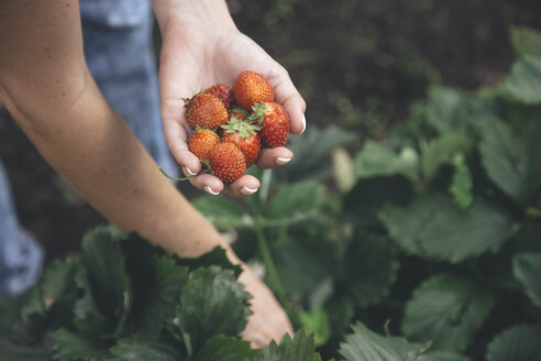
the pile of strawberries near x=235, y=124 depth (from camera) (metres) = 0.56
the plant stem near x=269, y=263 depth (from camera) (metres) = 0.75
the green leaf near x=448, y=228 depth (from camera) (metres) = 0.71
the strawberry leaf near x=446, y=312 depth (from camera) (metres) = 0.69
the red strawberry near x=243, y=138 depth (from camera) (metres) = 0.55
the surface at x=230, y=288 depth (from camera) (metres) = 0.56
